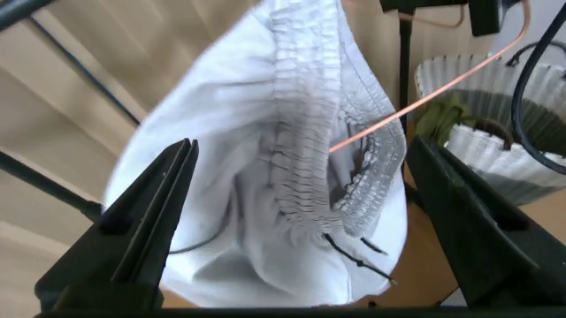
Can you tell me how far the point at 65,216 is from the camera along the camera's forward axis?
2.660 ft

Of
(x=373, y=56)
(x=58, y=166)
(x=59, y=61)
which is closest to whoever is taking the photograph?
(x=59, y=61)

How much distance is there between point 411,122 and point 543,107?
1.292 ft

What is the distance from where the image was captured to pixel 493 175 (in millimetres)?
814

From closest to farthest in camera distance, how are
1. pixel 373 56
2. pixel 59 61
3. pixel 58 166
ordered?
pixel 59 61
pixel 58 166
pixel 373 56

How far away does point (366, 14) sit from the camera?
844mm

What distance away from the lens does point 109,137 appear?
2.427 ft

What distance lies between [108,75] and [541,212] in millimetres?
1386

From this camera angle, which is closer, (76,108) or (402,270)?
(76,108)

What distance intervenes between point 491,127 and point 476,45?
0.722 metres

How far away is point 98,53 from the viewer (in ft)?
1.870

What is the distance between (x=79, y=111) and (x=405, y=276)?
111.2 cm

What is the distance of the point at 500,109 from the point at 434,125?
40.4 cm

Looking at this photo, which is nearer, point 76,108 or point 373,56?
point 76,108

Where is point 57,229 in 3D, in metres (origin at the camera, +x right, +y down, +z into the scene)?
(-0.620, 0.197, 0.796)

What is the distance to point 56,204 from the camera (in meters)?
0.785

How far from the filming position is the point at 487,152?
76.1 cm

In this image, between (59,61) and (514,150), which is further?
(514,150)

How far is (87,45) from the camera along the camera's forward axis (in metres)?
0.549

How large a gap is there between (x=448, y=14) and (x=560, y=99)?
17.40 inches

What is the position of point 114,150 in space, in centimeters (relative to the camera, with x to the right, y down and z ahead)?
(-45.4, -2.3, 79.1)

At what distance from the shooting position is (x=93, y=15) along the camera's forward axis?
556 millimetres

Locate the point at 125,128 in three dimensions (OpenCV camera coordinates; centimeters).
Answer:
(-37.5, -7.5, 69.9)
